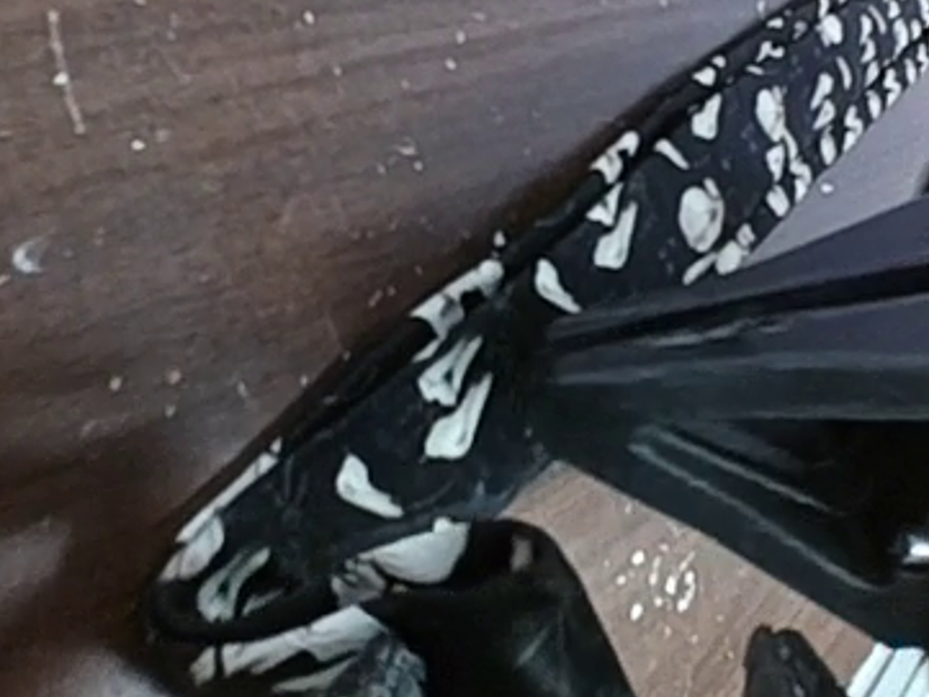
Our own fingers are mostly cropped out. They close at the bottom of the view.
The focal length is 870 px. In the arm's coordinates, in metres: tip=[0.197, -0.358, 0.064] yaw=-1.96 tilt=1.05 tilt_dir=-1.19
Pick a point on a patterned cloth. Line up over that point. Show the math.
Patterned cloth: at (343, 531)
Going straight down, the gripper lands at: (567, 665)
Offset right in the image ≈ -0.002 m
Offset up in the image ≈ 0.012 m
Image right, in the arm's axes = (cos(yaw), sin(yaw)) = (cos(-1.96), sin(-1.96)) = (-0.379, -0.925)
Image up, in the arm's axes = (-sin(yaw), cos(yaw)) = (0.925, -0.379)
Move = offset right * image right + offset up * image up = -0.002 * (-0.379, -0.925) + 0.012 * (0.925, -0.379) = (0.012, -0.003) m
New position = tip + move = (0.197, -0.358) + (0.012, -0.003) = (0.209, -0.361) m
Distance to move = sqrt(0.012^2 + (-0.003)^2) = 0.012 m
Lined up already (within 0.02 m)? 0.012 < 0.02, so yes
